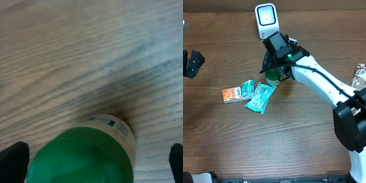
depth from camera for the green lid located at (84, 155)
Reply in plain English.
That's 3.5 inches.
